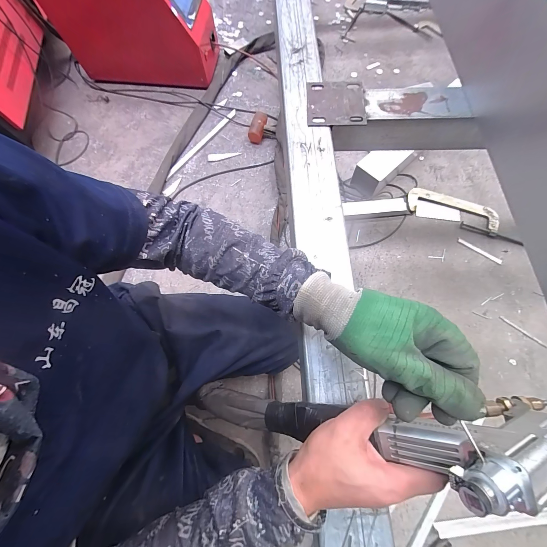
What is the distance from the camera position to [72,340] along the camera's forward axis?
235 millimetres

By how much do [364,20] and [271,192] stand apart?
49.93 inches

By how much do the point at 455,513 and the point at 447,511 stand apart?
1.7 centimetres

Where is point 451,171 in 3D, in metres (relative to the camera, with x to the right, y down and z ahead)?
(0.713, -0.406, 0.993)

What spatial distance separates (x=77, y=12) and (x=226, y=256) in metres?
1.513

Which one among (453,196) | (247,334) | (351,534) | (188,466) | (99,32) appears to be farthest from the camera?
(99,32)

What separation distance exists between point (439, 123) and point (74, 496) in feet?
2.412

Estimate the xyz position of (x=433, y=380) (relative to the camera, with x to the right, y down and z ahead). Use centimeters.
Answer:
(12.0, 8.0, 18.6)

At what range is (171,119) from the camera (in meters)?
1.140

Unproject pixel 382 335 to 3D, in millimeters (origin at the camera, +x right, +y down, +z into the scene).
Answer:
(86, 49, 196)

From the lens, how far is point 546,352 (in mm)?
773

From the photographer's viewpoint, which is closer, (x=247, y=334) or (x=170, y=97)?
(x=247, y=334)

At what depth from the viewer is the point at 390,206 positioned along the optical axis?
0.909 metres

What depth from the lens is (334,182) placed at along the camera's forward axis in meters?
0.425

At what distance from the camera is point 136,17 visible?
0.983 metres

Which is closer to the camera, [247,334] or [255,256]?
[255,256]

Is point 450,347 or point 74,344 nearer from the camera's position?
point 450,347

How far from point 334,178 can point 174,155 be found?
866 millimetres

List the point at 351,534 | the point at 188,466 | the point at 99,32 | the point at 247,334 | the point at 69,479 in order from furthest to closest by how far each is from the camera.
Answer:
the point at 99,32 → the point at 247,334 → the point at 188,466 → the point at 351,534 → the point at 69,479

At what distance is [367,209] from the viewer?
0.909m

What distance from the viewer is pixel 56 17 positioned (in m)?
1.032

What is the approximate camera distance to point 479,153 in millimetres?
1025

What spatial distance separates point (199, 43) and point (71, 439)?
56.11 inches
